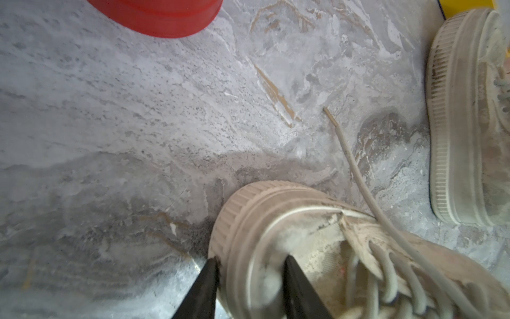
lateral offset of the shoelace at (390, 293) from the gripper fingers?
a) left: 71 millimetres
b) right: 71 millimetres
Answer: b
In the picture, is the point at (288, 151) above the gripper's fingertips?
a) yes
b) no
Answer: a
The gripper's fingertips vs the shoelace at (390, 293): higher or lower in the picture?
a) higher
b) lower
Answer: a
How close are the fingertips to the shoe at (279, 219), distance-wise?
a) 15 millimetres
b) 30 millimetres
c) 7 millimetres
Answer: b
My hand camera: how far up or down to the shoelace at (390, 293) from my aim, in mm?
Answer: down: 8 millimetres
